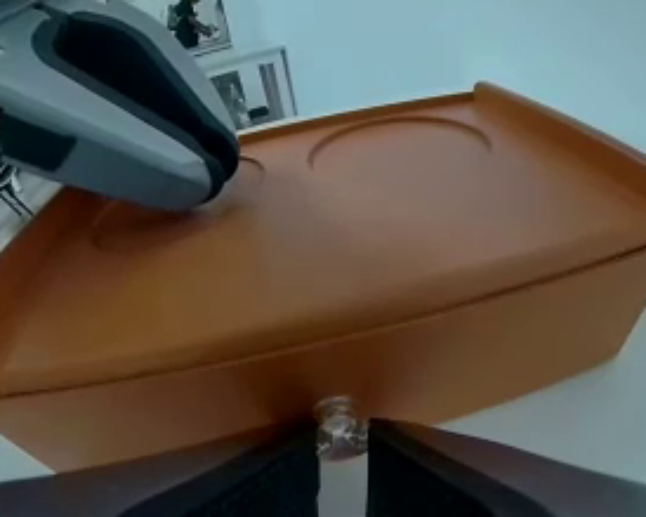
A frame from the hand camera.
From the viewpoint of this photo, the surface at (121,156) is 0.112 metres away.
The nearer to the camera, of the surface at (208,482) and the surface at (552,199), is the surface at (208,482).
The range from the camera to the surface at (602,279) is 0.102 metres.
From the look of it, the surface at (517,192) is 0.120 metres from the camera.
